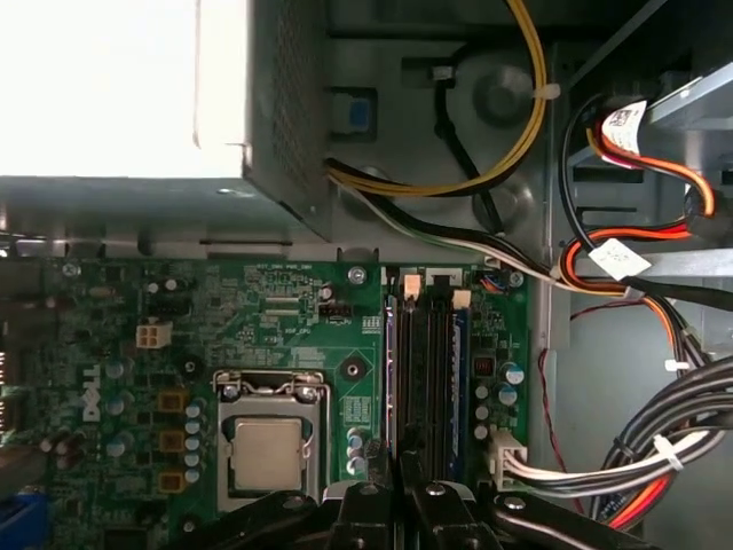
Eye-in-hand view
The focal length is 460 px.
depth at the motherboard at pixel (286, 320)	20.8 centimeters.
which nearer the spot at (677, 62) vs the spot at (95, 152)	The spot at (95, 152).
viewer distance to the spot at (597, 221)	21.1 centimeters.
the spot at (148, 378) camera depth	20.8 centimeters.
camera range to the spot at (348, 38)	21.8 centimeters.
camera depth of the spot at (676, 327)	17.5 centimeters.
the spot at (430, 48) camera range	21.6 centimeters.
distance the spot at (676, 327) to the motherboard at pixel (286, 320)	16.0 centimeters.
